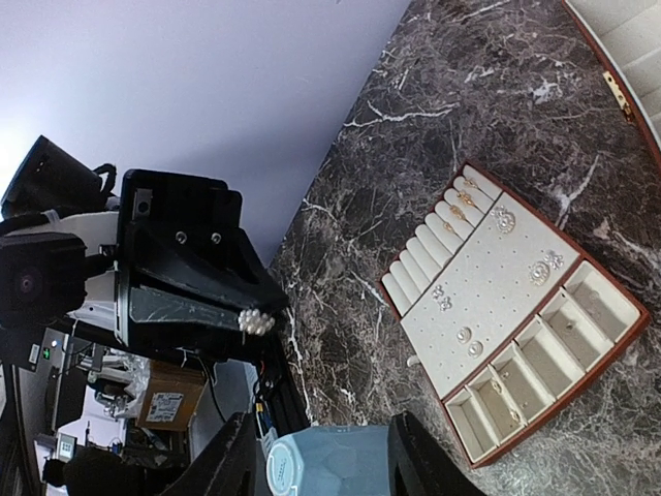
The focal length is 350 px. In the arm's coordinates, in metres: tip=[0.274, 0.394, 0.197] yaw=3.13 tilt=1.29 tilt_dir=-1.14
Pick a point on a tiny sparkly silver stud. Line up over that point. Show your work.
Tiny sparkly silver stud: at (506, 221)
Spot straight below the gripper: (548, 419)
Gap right in the picture ≈ 0.010 m, ignoring height (the point only appears left of the landing spot because of the viewpoint)
Gap up in the picture ≈ 0.144 m
Picture right, in the arm's axes = (cos(yaw), sin(yaw)) = (cos(3.13), sin(3.13)) = (-1.000, 0.012)
Picture up, in the arm's axes = (-sin(yaw), cos(yaw)) = (-0.012, -1.000)
Move = gap right × picture right + gap up × picture up = 0.010 × (-1.000, 0.012) + 0.144 × (-0.012, -1.000) = (-0.012, -0.144) m
Goal = tip + move = (0.274, 0.394) + (-0.012, -0.144) = (0.262, 0.250) m
Length of the move = √((-0.012)² + (-0.144)²) = 0.144 m
Lined up before moving (within 0.02 m)? 0.144 ≥ 0.02, so no
